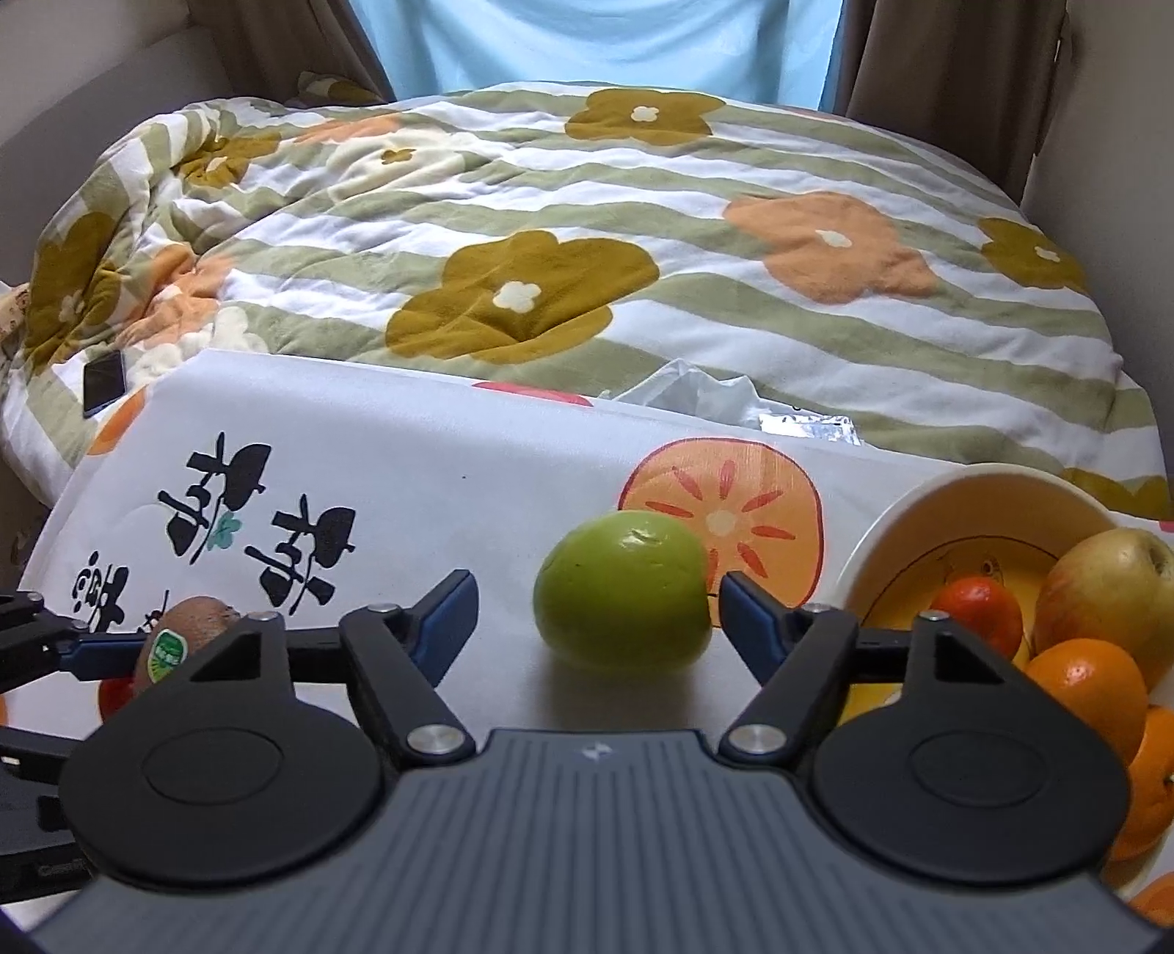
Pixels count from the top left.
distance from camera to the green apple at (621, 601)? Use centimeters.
The camera sees the green apple at (621, 601) at a depth of 14.7 cm.
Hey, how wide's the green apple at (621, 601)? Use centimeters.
The span of the green apple at (621, 601) from edge to edge is 5.1 cm.
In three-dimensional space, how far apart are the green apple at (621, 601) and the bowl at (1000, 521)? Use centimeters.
Taking depth into account, the green apple at (621, 601) and the bowl at (1000, 521) are 16.4 cm apart.
